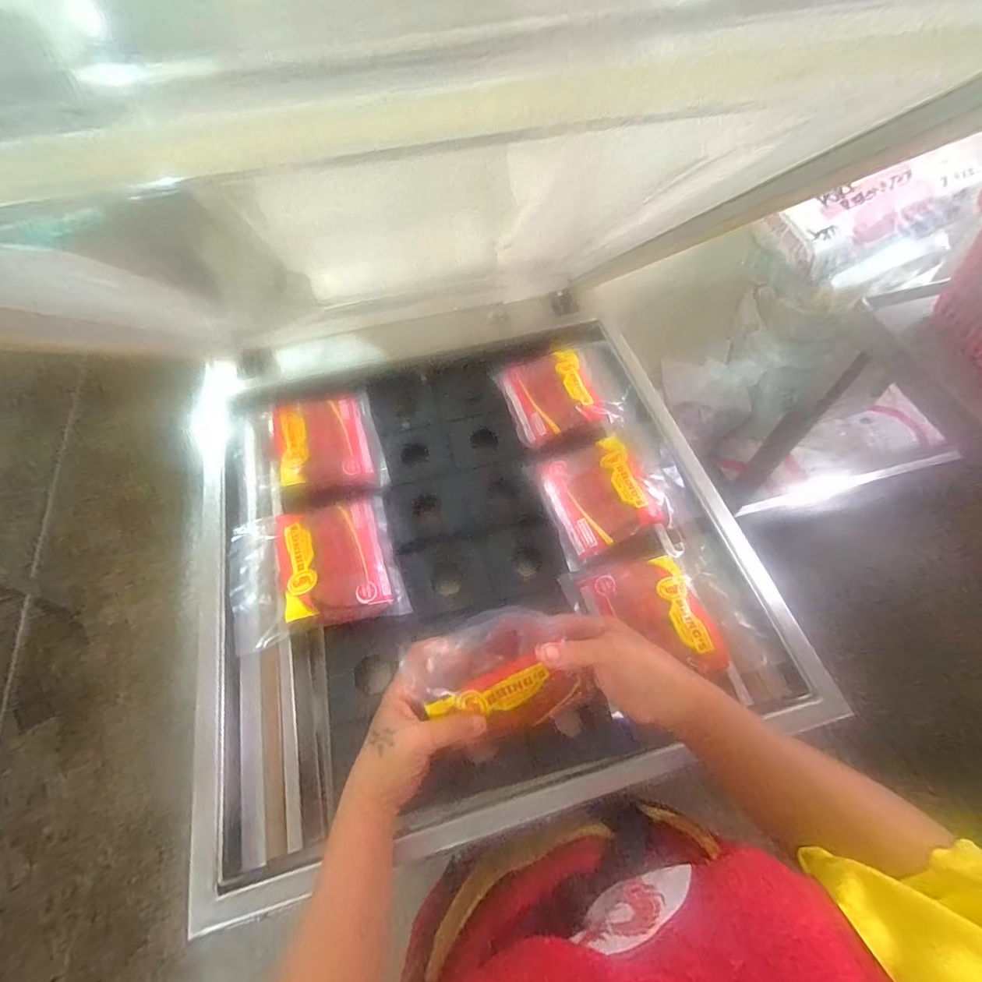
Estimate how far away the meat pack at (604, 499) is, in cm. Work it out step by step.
Endpoints: (559, 530), (663, 481)
Physical size ~ 13.2 cm
Size in pixels = sqrt((663 - 559)**2 + (530 - 481)**2) = 115 px
Focal length ~ 490 px
Distance = focal length * physical size / size in pixels = 490 * 13.2 / 115 = 56.2 cm
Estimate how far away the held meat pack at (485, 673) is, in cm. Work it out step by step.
Endpoints: (407, 690), (554, 628)
Physical size ~ 13.0 cm
Size in pixels = sqrt((554 - 407)**2 + (690 - 628)**2) = 160 px
Distance = focal length * physical size / size in pixels = 490 * 13.0 / 160 = 39.8 cm
